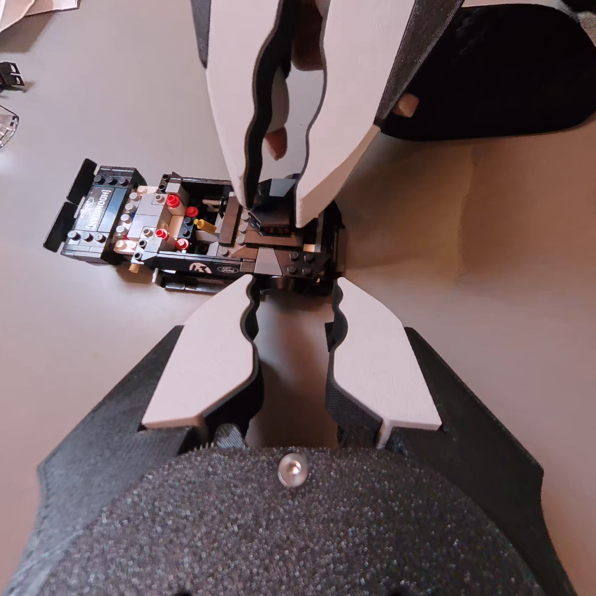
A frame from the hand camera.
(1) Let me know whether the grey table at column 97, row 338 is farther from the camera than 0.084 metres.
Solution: Yes
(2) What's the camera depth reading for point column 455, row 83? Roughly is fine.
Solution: 0.18 metres
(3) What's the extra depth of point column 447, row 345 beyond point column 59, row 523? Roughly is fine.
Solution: 0.10 metres
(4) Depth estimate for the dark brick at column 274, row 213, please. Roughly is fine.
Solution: 0.14 metres
